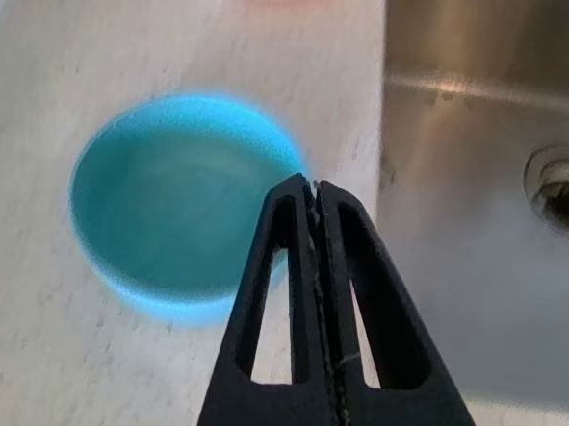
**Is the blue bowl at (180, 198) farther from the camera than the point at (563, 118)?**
No.

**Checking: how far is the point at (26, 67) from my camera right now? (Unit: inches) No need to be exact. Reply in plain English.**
The estimated depth of the point at (26, 67) from the camera is 15 in.

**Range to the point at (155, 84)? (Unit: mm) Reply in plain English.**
The point at (155, 84) lies at roughly 377 mm from the camera.

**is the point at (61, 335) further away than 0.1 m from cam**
Yes.

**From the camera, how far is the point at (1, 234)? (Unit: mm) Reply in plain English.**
The camera is separated from the point at (1, 234) by 318 mm.

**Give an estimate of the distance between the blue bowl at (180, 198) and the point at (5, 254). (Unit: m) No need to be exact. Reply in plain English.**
A string stretched from the blue bowl at (180, 198) to the point at (5, 254) would measure 0.10 m.

